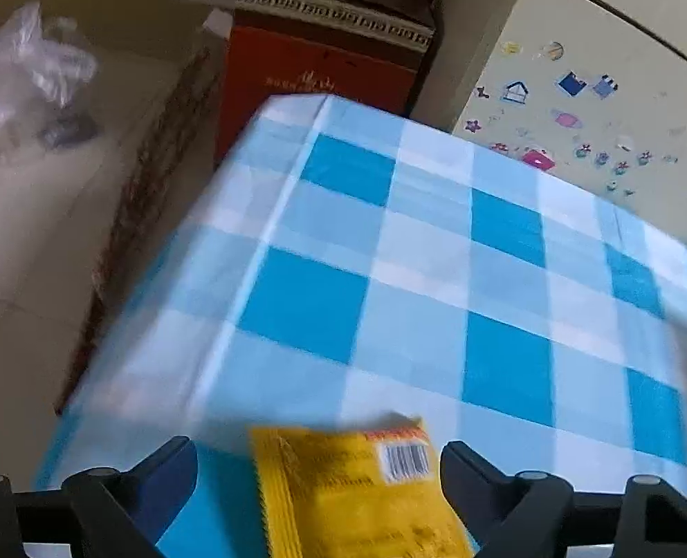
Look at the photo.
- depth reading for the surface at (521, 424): 9.0 inches
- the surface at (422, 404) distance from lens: 8.8 inches
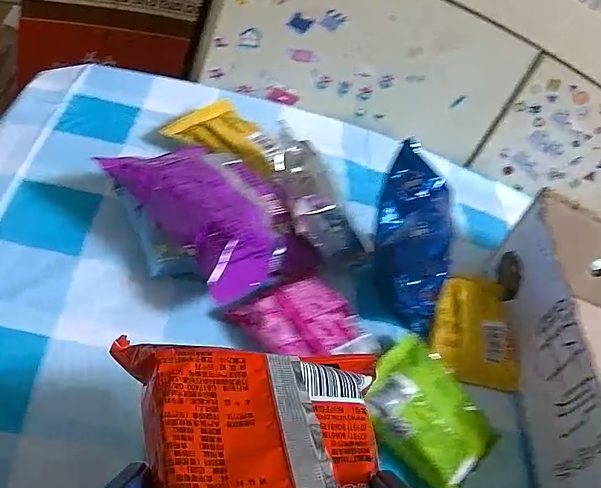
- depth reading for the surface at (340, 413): 5.4 inches
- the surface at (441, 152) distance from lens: 20.0 inches
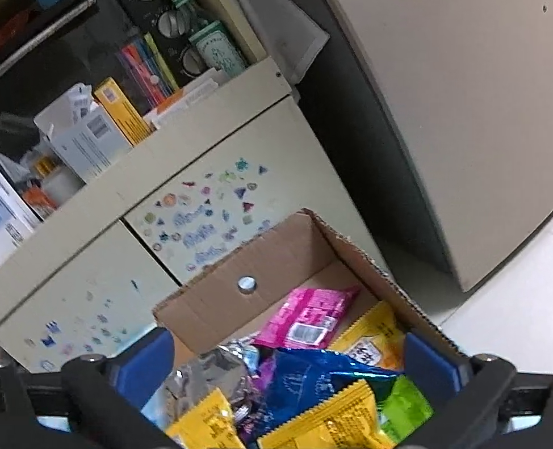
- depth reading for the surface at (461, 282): 24.3 inches
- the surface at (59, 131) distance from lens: 16.7 inches
